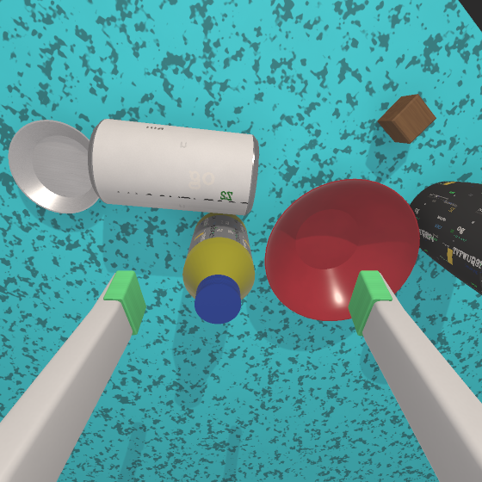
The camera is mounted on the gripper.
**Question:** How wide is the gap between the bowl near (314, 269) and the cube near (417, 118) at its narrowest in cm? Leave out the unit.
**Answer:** 4.4

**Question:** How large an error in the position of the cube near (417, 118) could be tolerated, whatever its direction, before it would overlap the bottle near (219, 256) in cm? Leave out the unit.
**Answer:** 15.4

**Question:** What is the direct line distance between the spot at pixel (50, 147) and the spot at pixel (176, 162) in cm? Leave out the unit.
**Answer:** 13.3

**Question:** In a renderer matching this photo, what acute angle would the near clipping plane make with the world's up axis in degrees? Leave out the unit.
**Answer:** 68

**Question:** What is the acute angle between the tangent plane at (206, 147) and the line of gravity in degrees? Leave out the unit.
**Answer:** 49

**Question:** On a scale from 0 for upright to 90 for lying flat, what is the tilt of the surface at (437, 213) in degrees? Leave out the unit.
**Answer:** 4

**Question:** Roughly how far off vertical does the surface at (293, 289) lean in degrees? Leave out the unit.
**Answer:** 42

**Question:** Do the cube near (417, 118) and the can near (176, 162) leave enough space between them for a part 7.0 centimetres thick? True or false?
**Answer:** True

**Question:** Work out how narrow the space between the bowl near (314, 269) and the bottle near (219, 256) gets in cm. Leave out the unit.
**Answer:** 1.3

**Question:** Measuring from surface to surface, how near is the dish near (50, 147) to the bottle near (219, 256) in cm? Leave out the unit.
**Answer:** 8.9

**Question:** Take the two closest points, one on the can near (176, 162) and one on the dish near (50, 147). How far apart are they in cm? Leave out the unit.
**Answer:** 0.7

